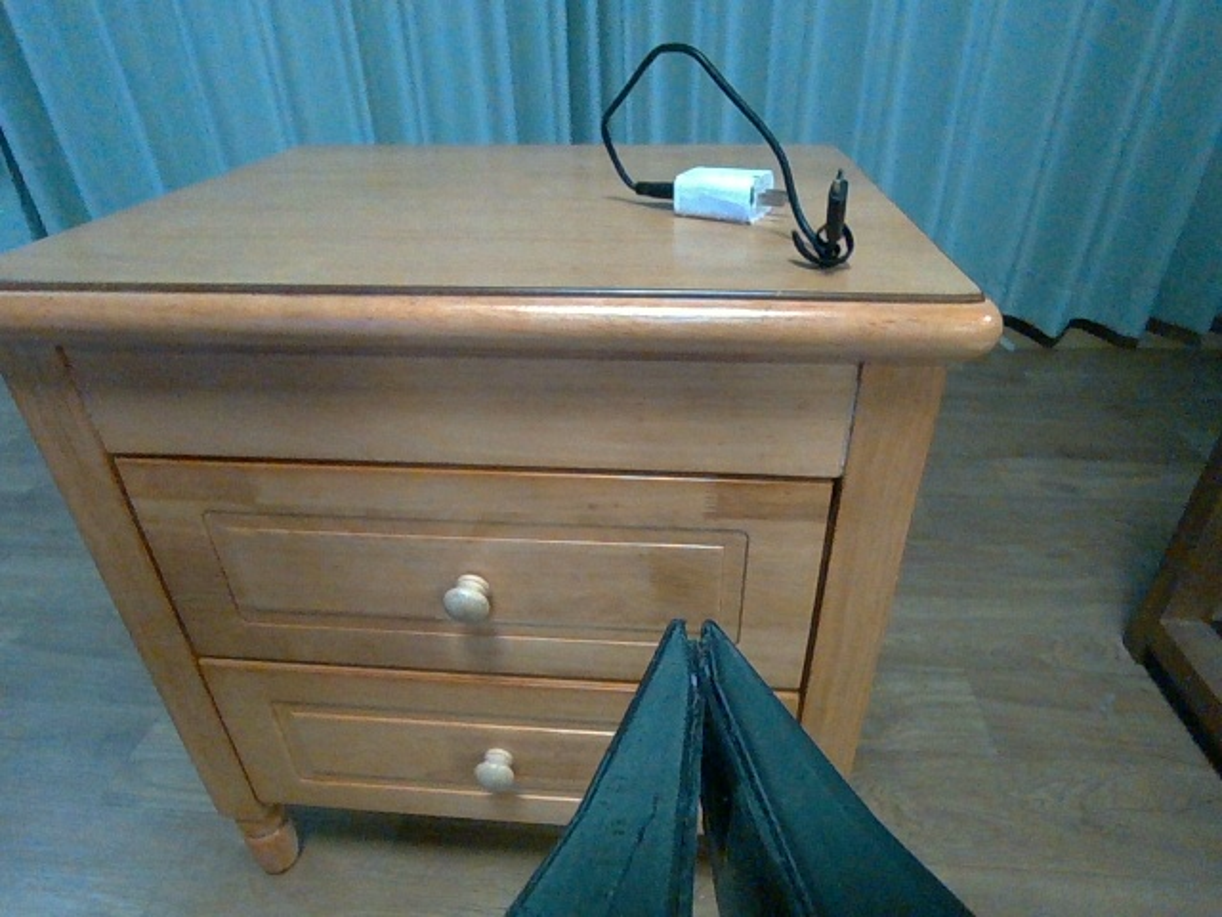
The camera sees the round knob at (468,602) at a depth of 16 inches.
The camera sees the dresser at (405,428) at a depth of 14 inches.
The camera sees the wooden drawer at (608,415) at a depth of 14 inches.
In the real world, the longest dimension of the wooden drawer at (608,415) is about 15 inches.
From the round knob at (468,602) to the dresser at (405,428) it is 4 inches.
